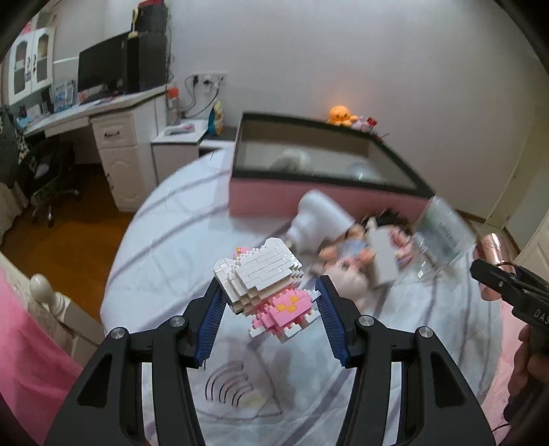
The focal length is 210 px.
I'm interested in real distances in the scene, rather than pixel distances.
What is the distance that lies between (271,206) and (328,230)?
0.073 meters

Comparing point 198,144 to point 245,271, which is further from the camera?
point 198,144

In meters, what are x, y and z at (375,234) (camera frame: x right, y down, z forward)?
(0.097, 0.008, 0.176)

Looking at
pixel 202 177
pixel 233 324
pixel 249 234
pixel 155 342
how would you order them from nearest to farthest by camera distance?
pixel 155 342 → pixel 233 324 → pixel 249 234 → pixel 202 177

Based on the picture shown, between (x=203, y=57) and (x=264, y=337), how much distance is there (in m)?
1.503

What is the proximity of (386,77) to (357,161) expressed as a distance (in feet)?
4.150

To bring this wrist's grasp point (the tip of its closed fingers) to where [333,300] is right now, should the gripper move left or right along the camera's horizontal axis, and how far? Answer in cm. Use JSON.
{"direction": "right", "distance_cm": 2.9}

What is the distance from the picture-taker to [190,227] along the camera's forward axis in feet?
0.680

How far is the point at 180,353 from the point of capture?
61 millimetres

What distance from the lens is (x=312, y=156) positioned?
0.367m

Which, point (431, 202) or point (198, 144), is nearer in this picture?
point (431, 202)

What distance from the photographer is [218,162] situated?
0.315 metres

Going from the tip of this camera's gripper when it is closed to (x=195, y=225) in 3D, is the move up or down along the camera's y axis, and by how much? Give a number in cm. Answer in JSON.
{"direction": "up", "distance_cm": 3.6}

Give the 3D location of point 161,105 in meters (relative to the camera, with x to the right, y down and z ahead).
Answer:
(-0.664, -0.740, 1.024)

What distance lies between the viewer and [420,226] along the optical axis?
0.253 m

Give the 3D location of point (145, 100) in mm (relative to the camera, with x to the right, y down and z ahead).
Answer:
(-671, -682, 851)

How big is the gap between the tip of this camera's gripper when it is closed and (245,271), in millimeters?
35

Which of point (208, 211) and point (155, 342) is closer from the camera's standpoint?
point (155, 342)

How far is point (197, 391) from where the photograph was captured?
0.101 meters

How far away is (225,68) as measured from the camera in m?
1.055

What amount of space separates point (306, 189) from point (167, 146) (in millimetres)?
1113

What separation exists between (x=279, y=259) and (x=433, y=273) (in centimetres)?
22.6

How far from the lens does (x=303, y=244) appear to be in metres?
0.193

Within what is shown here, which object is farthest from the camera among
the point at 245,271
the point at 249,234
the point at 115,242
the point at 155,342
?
the point at 115,242

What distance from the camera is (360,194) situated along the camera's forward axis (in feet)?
0.737

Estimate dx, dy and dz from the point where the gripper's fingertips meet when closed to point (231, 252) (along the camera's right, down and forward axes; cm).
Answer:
(-3.5, -1.1, 6.2)

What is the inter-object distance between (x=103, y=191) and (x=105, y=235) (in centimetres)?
53.7
